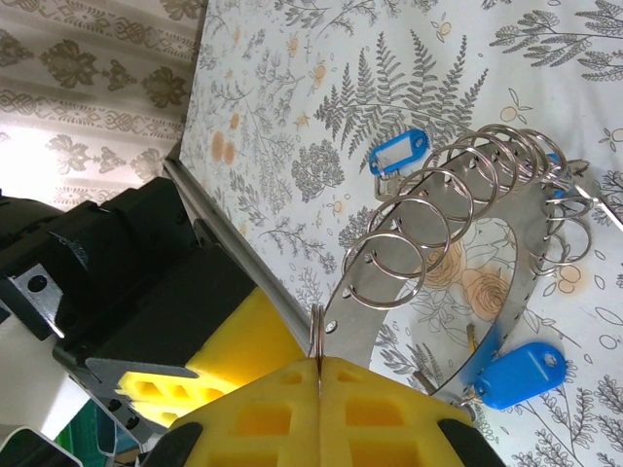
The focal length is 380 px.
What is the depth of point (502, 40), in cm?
20.4
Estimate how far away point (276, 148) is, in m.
0.385
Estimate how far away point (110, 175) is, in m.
0.657
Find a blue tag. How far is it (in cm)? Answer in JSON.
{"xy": [531, 370], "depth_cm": 18.5}
